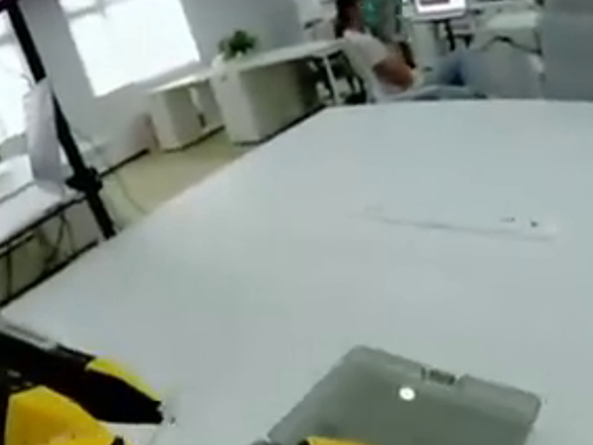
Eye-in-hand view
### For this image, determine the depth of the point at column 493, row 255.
47.2cm

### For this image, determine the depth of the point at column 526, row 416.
25.2cm

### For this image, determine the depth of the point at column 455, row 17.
242.9cm

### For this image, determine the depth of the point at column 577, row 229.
46.4cm

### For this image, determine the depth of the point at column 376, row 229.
59.7cm

